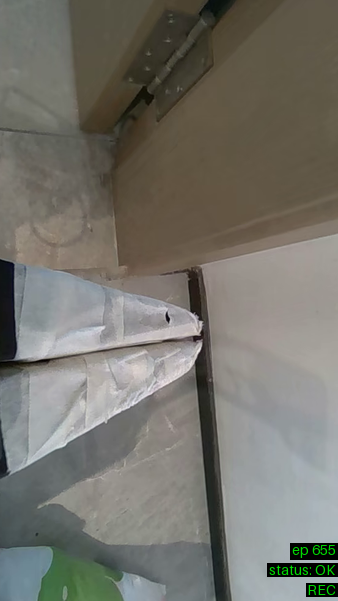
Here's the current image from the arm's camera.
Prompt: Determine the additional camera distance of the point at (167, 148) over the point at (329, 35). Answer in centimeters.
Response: 24.0 cm.

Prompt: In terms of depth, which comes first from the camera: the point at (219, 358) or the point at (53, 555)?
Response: The point at (53, 555).

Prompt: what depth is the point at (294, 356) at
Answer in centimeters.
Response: 58.5 cm.

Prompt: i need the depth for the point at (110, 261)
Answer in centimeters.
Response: 74.5 cm.

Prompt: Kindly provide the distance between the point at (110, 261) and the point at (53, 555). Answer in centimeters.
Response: 49.7 cm.

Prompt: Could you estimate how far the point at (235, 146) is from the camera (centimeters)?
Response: 41.1 cm.

